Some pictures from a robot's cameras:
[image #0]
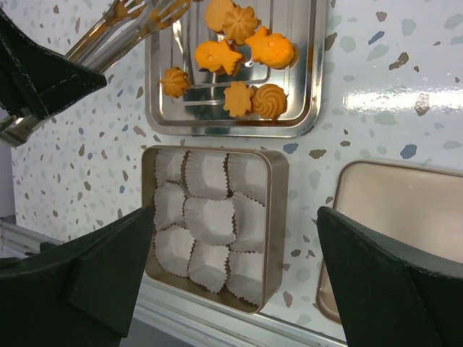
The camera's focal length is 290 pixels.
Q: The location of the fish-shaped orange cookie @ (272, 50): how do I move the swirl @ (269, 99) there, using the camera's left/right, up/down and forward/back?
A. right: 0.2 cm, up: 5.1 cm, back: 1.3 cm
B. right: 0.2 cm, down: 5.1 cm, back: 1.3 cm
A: A
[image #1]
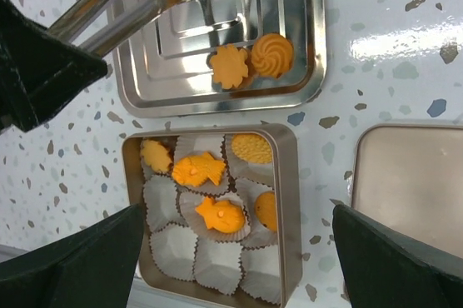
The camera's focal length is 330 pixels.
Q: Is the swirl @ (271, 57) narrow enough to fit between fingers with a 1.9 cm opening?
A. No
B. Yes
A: A
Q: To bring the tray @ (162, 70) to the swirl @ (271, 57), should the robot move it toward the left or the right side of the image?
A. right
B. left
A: A
